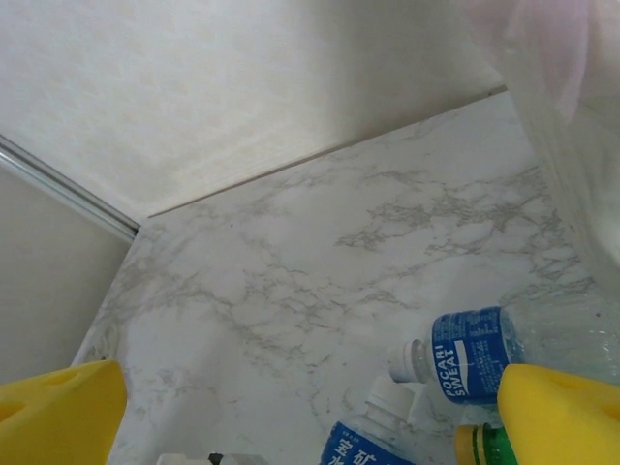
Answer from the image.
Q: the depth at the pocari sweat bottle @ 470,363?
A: About 24.1 cm
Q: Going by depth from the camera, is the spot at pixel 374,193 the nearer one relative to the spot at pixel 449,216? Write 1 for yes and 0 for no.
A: 0
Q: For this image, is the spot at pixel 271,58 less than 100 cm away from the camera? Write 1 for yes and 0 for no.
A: 1
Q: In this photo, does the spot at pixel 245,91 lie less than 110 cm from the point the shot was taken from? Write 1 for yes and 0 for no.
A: 1
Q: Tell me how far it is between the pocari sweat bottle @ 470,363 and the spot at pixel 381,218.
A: About 22.4 cm
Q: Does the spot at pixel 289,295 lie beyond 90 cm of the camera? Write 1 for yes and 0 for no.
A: 0
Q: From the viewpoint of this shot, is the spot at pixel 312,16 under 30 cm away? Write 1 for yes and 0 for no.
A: 0
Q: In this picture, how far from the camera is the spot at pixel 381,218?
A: About 44.0 cm
